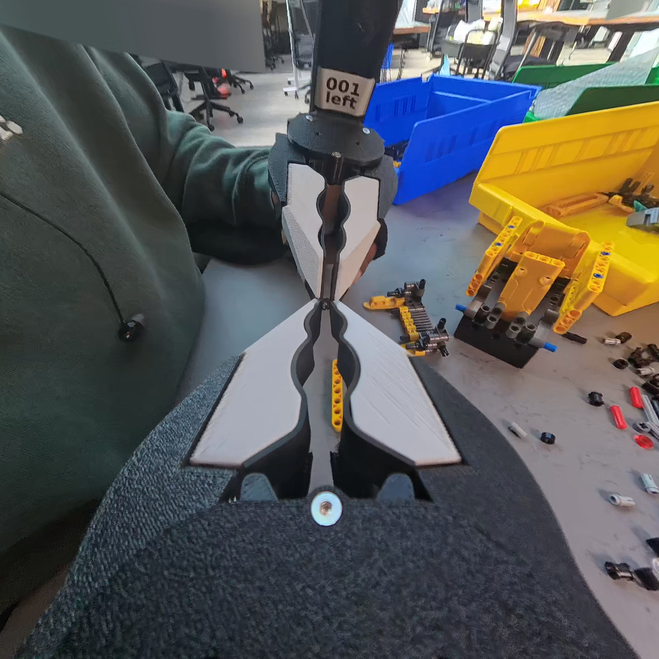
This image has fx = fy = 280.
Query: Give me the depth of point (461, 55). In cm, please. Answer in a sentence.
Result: The estimated depth of point (461, 55) from the camera is 183.2 centimetres.
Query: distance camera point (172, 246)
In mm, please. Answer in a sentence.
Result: The distance from the camera to point (172, 246) is 255 millimetres.
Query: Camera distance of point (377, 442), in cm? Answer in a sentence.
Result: The camera is separated from point (377, 442) by 6.8 centimetres.
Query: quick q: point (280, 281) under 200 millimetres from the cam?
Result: no
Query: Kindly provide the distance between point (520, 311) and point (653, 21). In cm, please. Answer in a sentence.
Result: Measured in 3D, the distance from point (520, 311) to point (653, 21) is 340.5 centimetres.
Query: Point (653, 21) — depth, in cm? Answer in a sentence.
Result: Looking through the camera, point (653, 21) is about 189.6 centimetres away.
